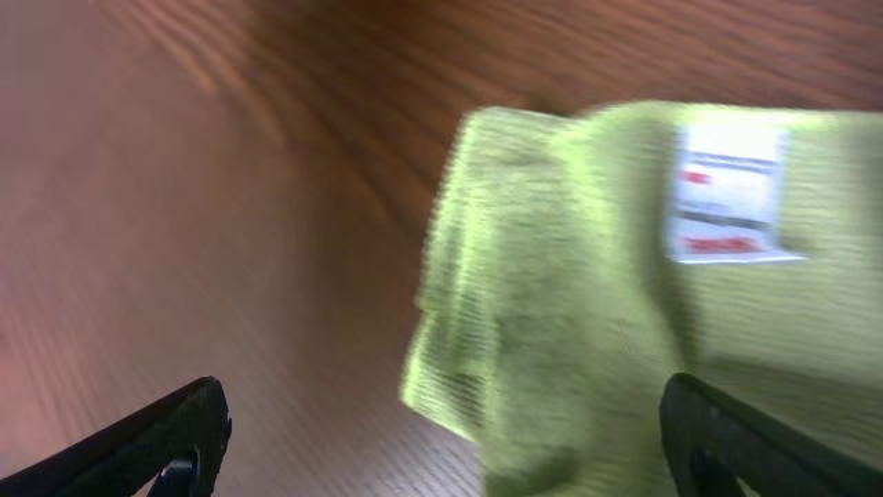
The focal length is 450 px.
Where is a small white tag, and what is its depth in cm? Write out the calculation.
Position in the image: (731, 158)
Opposite edges: (735, 126), (735, 262)
Apparent size = 262 − 126 = 136 px
Physical size ≈ 4.0 cm
Depth = focal length × physical size / apparent size = 450 × 4.0 / 136 = 13.2 cm
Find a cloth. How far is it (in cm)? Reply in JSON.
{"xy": [566, 322], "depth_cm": 13.4}
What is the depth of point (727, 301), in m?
0.13
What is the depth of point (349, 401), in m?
0.17
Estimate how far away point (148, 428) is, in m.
0.07
